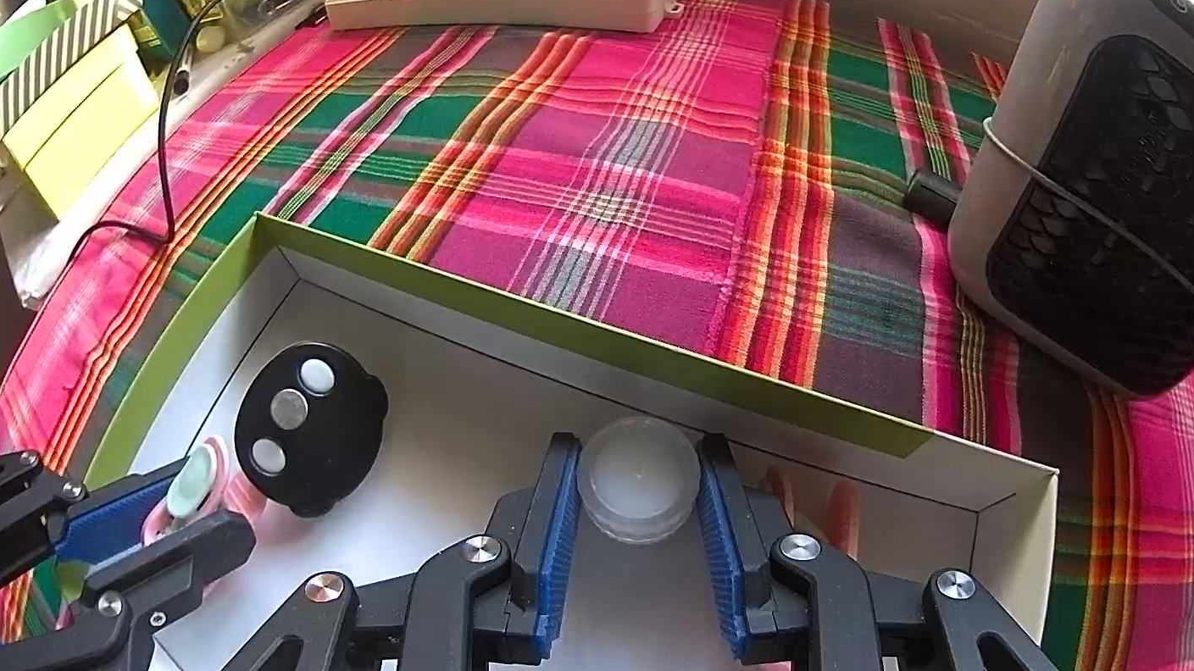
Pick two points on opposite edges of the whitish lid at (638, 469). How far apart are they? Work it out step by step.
Real span ≈ 3.0 cm
Endpoints: (638, 415), (638, 545)
Span in the image = 545 − 415 = 130 px
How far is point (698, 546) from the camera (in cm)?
11.7
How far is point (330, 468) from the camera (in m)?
0.12
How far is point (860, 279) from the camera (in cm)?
16.3
